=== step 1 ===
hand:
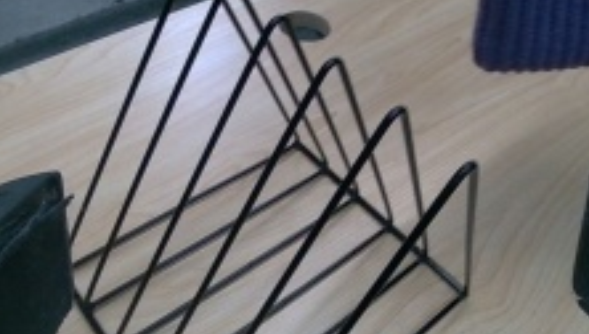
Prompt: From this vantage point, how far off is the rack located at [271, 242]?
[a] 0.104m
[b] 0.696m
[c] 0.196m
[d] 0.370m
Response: d

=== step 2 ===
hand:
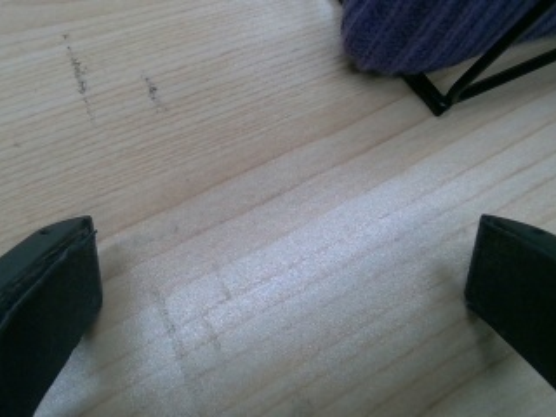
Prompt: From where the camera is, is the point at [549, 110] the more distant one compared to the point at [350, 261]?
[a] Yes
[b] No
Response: a

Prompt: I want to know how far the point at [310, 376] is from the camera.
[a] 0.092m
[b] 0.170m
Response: a

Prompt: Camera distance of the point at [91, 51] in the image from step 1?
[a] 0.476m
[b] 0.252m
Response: a

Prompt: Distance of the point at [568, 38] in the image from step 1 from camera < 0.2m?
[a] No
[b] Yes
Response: a

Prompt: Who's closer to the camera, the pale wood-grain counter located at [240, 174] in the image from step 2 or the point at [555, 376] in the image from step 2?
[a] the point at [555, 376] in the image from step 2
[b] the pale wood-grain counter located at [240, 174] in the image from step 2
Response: a

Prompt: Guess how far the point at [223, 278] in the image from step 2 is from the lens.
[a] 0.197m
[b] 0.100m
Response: b

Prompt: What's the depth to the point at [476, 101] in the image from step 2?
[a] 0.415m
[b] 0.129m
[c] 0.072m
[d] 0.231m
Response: b

